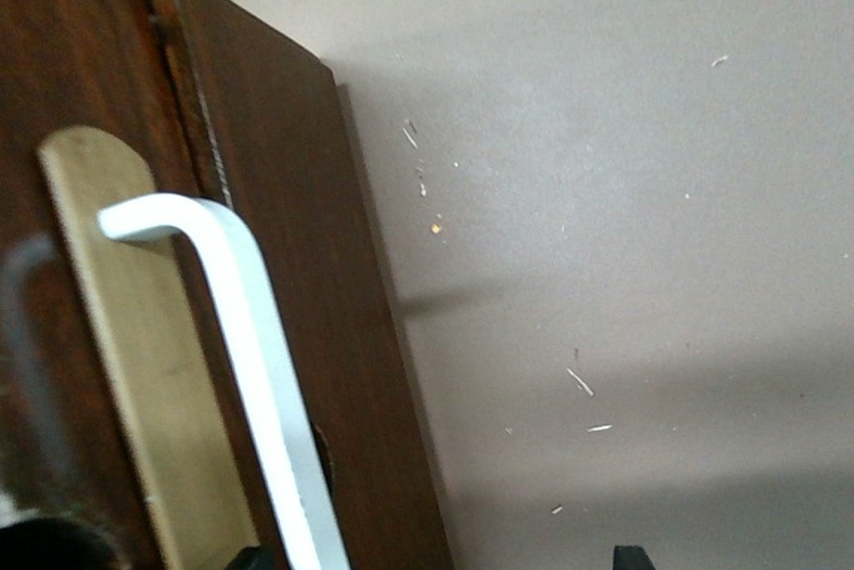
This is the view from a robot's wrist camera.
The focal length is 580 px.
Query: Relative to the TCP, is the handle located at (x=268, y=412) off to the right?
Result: Nope.
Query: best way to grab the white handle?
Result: Close the fingers around the long straight section, away from the bend, and pull gently.
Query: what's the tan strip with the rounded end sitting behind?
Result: It's behind the white bent bar, against the dark brown wood.
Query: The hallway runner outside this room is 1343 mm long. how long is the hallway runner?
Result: The hallway runner is 1343 mm long.
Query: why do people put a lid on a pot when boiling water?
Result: The lid keeps heat and steam in, so the water boils faster.
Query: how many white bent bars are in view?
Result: There is one white bent bar.
